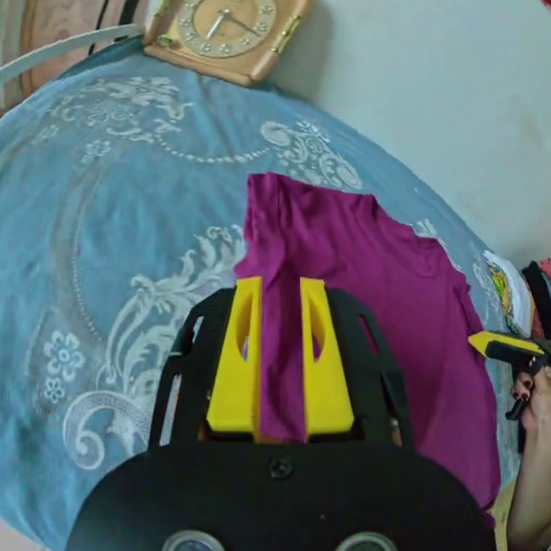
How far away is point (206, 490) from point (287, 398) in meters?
0.239

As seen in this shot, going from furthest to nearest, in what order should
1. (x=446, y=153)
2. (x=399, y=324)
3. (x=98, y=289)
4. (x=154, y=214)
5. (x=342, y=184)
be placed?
(x=446, y=153) → (x=342, y=184) → (x=399, y=324) → (x=154, y=214) → (x=98, y=289)

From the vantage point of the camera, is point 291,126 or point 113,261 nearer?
point 113,261

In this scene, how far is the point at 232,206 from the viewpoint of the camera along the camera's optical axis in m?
0.373

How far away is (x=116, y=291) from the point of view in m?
0.236

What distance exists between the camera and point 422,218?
0.703 m

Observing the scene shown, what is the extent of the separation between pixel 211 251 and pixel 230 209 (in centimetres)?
9.1

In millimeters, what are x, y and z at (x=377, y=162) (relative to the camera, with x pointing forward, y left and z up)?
(754, -365, 413)

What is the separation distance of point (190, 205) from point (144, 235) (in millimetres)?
88

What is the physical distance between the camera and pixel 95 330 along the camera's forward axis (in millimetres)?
206

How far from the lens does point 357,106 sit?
2.524ft

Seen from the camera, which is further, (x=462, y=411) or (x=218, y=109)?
(x=218, y=109)

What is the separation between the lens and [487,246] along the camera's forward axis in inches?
41.72

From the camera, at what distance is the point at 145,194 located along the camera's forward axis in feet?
1.037

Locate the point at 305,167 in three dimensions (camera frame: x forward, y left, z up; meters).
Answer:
(0.534, -0.070, 0.261)

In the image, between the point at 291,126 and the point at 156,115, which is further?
the point at 291,126

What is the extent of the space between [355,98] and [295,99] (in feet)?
0.777

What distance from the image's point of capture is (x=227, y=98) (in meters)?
0.564

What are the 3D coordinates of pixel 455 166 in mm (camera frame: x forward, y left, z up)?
(829, -816, 514)

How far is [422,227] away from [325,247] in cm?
48.7

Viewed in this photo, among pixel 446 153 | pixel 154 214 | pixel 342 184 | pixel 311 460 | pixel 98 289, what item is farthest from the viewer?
pixel 446 153

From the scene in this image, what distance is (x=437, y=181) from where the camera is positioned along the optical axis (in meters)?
0.919

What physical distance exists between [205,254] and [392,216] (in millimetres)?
528
